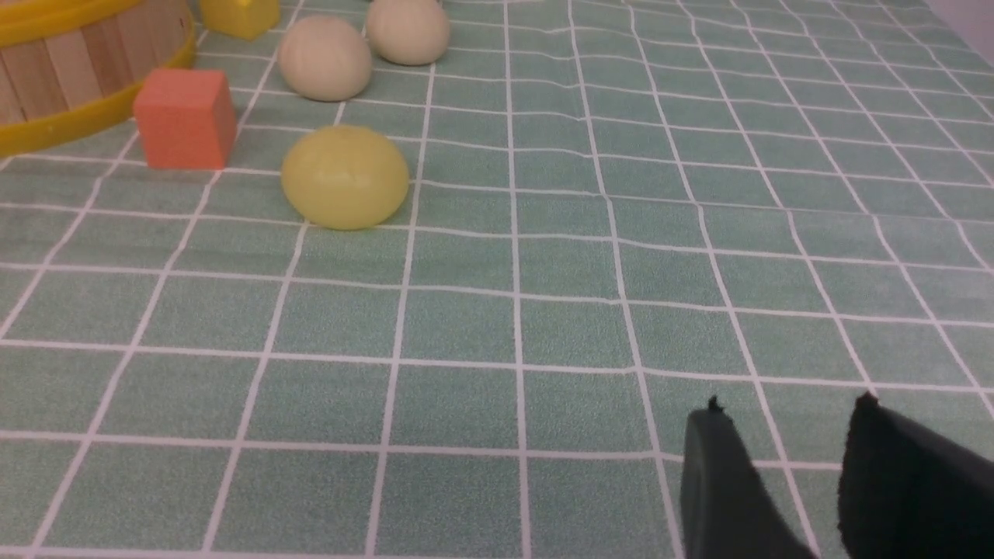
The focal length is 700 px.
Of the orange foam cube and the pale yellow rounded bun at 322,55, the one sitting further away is the pale yellow rounded bun.
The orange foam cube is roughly 4.6 centimeters across.
